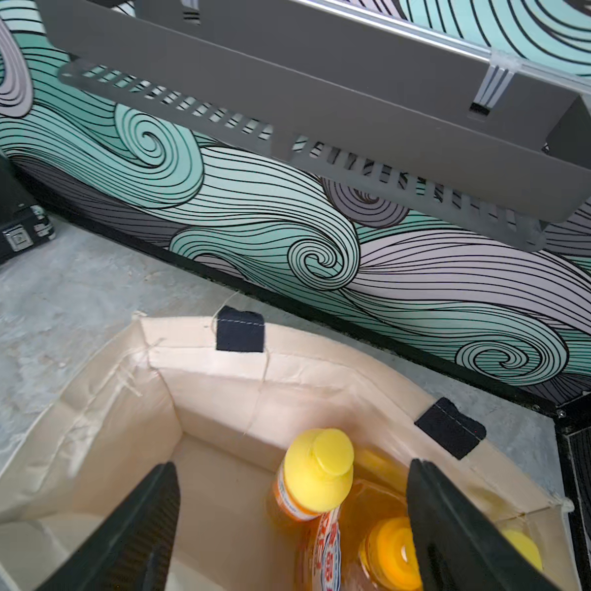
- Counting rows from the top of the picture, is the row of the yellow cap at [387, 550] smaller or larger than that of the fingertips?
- larger
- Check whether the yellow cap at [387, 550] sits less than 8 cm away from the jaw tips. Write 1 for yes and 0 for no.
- 0
